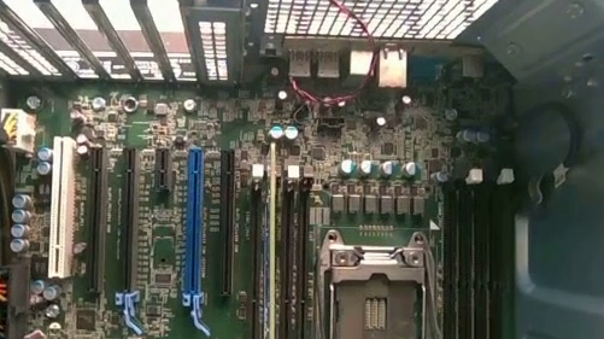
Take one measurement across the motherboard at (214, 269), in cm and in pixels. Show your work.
Real span ≈ 30.3 cm
Edges: (33, 272), (508, 266)
Apparent span = sqrt((508 - 33)^2 + (272 - 266)^2) = 475 px
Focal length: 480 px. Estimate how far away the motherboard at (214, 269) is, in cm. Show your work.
Distance = focal length * real span / apparent span = 480 * 30.3 / 475 = 30.6 cm
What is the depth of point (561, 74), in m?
0.246
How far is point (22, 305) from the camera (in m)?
0.286
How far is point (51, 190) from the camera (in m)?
0.299
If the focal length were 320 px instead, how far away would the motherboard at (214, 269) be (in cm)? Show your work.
Distance = focal length * real span / apparent span = 320 * 30.3 / 475 = 20.4 cm
